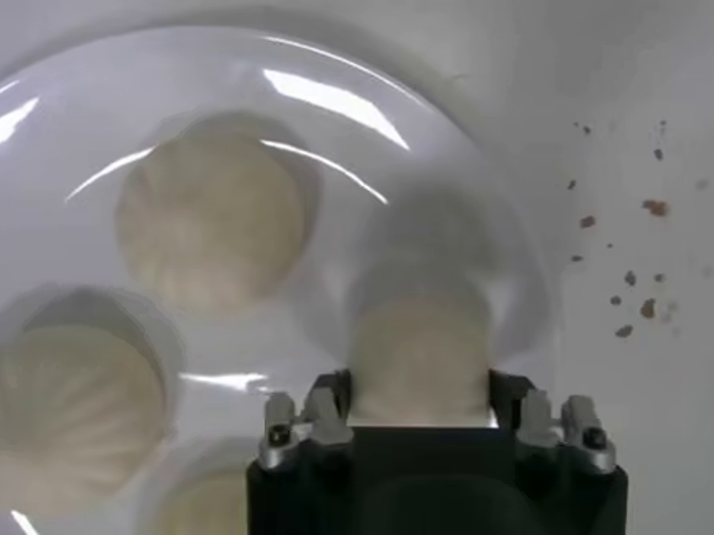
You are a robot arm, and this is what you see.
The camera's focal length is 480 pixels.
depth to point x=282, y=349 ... 24.3 centimetres
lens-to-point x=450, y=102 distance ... 24.8 centimetres
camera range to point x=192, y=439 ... 24.2 centimetres
